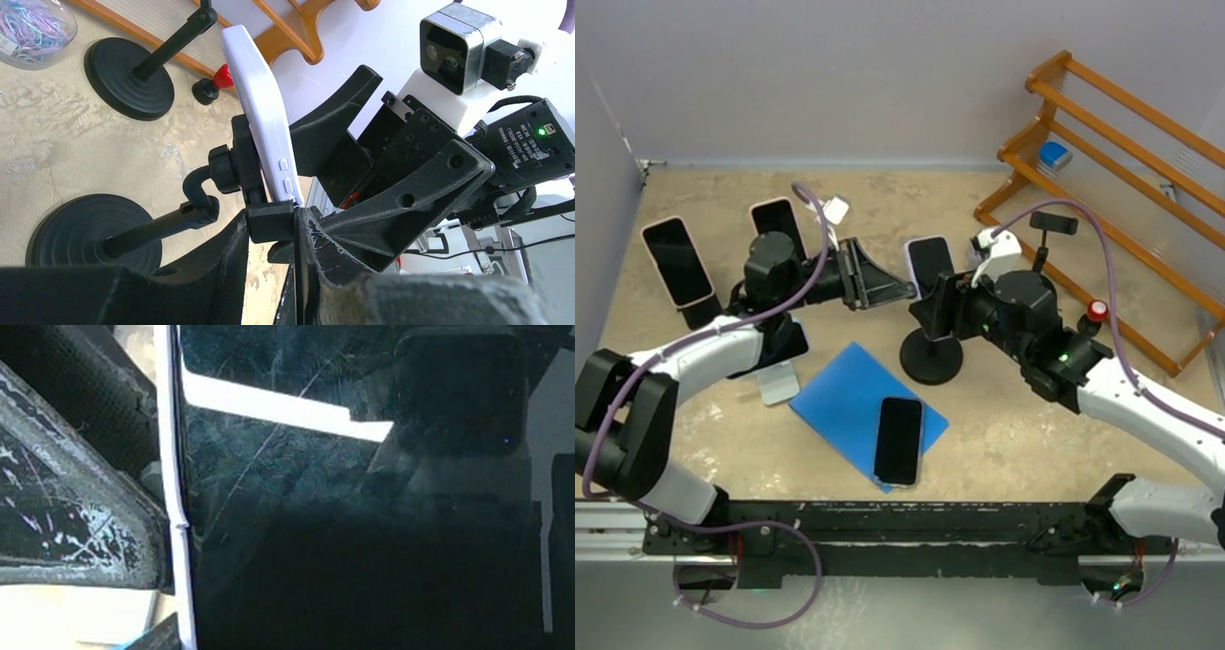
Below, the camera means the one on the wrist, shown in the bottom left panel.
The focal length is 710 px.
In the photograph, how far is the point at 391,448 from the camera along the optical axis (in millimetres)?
116

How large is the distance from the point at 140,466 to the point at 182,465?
0.04 meters

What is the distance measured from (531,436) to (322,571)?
0.136ft

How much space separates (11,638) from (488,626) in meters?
0.43

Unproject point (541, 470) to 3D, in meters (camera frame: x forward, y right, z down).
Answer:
(0.112, 0.042, -0.003)

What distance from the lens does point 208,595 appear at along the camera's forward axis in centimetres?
12.4

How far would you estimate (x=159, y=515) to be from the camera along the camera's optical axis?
0.13 metres

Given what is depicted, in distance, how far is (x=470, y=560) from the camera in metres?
0.12

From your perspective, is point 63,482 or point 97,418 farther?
point 97,418

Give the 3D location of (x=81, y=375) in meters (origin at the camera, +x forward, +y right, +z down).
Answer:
(0.158, -0.042, -0.023)

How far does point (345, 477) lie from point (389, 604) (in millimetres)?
23

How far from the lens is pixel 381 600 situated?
0.12 m

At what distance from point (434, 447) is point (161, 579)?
0.05 meters

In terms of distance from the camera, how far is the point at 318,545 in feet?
0.39

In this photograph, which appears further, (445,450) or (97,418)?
(97,418)

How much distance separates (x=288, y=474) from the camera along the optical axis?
0.392 feet

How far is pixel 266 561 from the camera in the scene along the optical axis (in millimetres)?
121

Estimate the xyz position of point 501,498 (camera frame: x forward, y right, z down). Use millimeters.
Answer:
(113, 35, 2)

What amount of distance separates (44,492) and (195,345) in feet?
0.12

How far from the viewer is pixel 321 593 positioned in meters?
0.12
